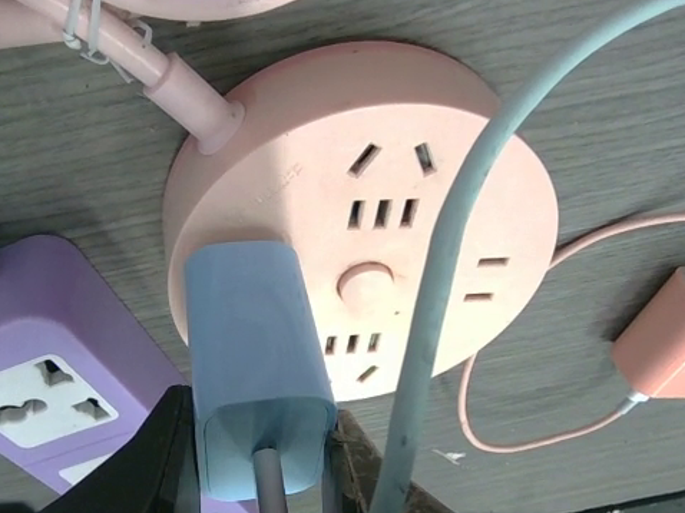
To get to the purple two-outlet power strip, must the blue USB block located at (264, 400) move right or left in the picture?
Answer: left
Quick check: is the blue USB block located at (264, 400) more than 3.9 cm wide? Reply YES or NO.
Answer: NO
